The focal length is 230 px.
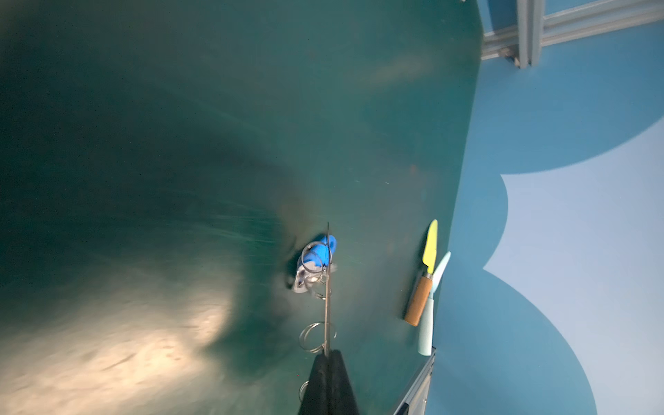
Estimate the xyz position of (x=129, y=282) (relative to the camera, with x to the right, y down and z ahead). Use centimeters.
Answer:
(-8.7, 2.2, 10.3)

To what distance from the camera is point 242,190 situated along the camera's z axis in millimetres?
135

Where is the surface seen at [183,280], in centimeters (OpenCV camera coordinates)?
(-7.4, 2.5, 12.0)

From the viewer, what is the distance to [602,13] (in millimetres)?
395

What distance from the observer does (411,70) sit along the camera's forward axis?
0.870 feet

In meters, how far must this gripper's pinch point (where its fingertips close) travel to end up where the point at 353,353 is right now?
0.21

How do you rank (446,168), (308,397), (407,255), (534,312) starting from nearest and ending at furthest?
(308,397), (407,255), (446,168), (534,312)

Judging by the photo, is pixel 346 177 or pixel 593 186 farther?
pixel 593 186

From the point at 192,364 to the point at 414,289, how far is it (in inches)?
14.55

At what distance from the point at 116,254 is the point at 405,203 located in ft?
0.98

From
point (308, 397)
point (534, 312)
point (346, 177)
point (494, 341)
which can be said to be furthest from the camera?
point (494, 341)

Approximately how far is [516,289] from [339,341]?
0.50m

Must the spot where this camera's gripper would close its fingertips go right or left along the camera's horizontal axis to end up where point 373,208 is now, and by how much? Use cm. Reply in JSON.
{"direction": "right", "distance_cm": 5.1}

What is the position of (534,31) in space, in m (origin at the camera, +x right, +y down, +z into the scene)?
(0.341, -0.302, 0.384)

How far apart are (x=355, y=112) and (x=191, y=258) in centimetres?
16.5

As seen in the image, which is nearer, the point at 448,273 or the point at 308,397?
the point at 308,397

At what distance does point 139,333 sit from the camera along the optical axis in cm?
10.8

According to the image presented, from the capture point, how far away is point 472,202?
0.56m

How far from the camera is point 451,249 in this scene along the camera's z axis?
0.59m

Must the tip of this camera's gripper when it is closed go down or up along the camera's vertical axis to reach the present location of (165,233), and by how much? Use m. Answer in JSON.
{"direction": "up", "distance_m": 0.049}

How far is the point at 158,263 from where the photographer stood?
0.11 metres

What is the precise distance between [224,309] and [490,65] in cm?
67.1

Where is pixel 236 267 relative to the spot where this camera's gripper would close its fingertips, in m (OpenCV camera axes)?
(-0.054, -0.029, 0.046)

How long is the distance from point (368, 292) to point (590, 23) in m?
0.59

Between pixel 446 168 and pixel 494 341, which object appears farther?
pixel 494 341

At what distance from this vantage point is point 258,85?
131 millimetres

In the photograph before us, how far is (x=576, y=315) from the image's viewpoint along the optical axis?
1.553 ft
